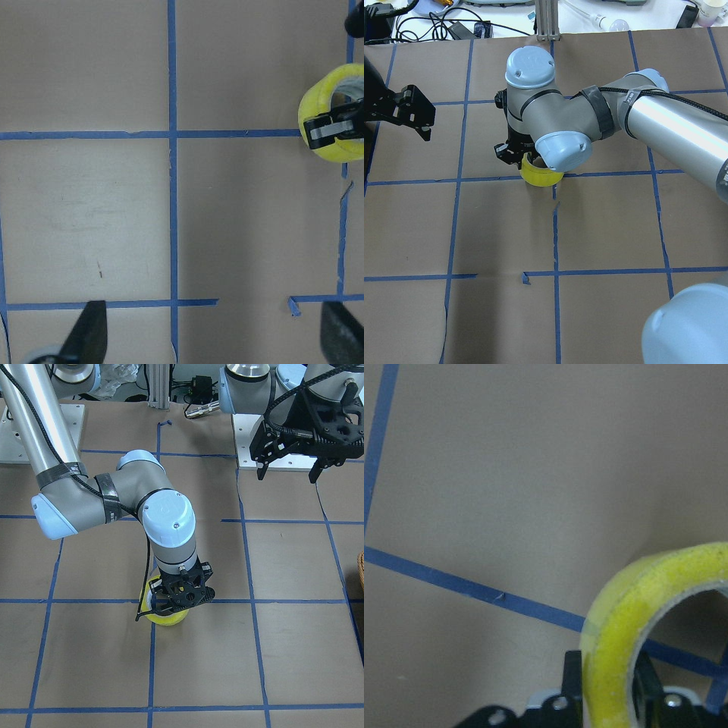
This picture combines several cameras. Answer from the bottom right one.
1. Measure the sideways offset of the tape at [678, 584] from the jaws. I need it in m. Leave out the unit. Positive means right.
0.025
